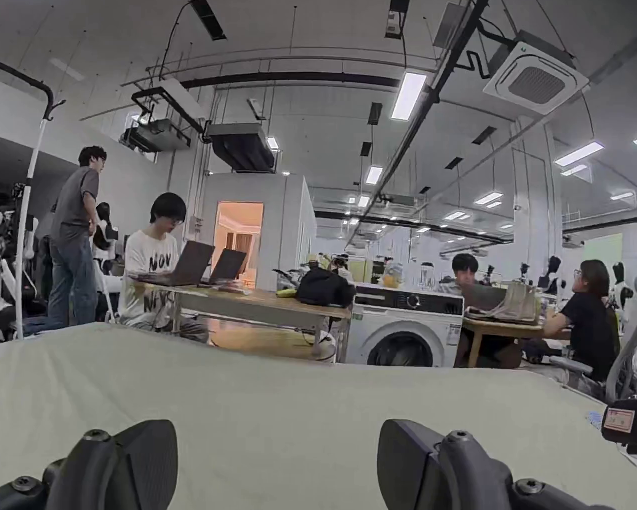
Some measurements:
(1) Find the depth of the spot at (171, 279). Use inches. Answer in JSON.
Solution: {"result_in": 46.0}
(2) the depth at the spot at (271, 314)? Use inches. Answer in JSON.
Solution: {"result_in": 49.8}
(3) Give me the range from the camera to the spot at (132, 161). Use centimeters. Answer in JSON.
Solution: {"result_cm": 477.3}
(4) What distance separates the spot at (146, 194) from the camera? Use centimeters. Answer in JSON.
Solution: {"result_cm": 523.2}
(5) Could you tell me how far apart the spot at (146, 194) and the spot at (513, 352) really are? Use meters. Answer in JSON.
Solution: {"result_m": 6.422}
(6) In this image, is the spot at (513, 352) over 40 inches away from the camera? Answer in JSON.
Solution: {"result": true}
